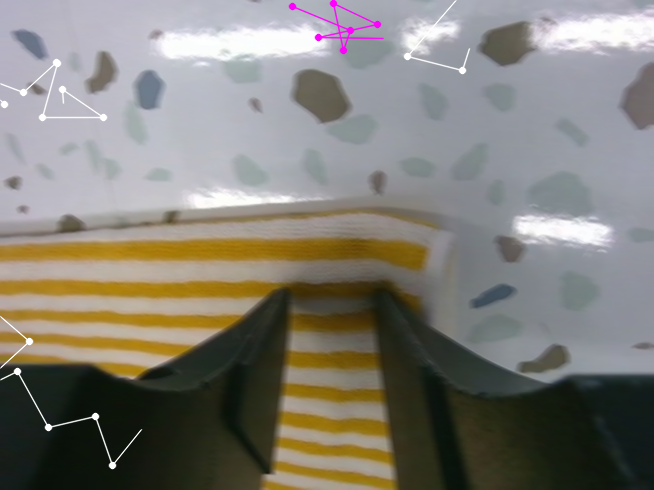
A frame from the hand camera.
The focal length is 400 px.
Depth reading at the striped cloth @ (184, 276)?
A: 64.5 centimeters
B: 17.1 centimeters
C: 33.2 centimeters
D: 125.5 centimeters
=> B
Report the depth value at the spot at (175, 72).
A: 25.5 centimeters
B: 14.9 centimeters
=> B
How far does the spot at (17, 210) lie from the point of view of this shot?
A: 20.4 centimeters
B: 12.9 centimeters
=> A
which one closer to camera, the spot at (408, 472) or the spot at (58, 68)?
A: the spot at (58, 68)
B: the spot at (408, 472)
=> B
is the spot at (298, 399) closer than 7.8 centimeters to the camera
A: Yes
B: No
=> B
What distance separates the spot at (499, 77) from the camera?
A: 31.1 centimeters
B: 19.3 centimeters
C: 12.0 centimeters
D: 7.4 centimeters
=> C
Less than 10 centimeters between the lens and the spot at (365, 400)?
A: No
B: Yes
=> A
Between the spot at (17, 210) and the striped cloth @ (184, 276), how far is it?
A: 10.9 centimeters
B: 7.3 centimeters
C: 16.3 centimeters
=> A
